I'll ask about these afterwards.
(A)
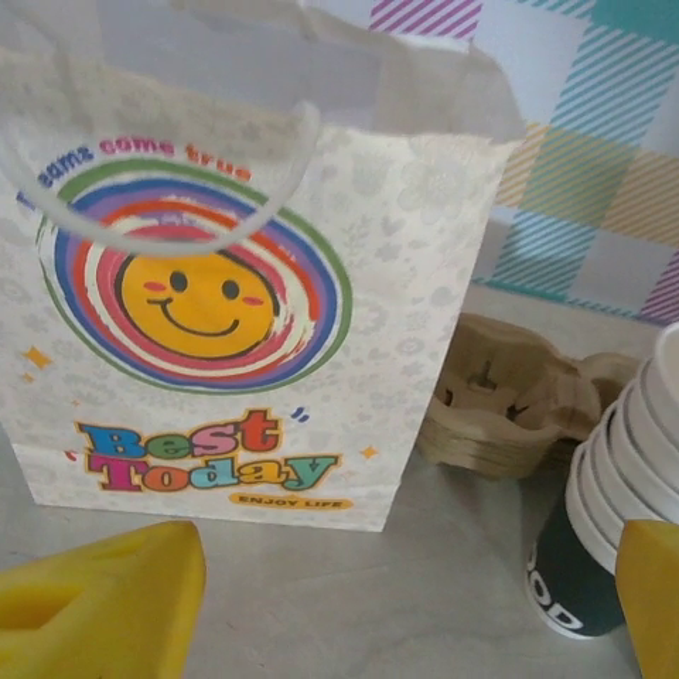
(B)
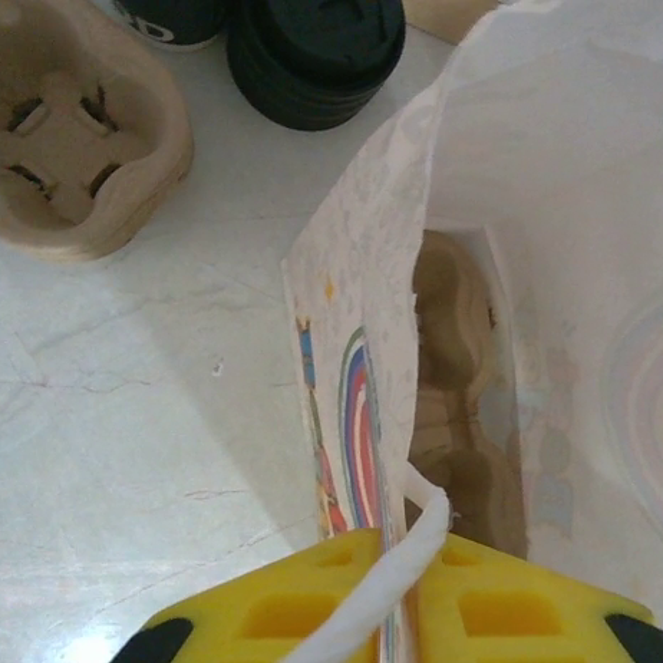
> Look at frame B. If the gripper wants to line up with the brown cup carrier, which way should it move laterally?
Left
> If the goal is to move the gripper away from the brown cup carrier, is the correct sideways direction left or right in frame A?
Left
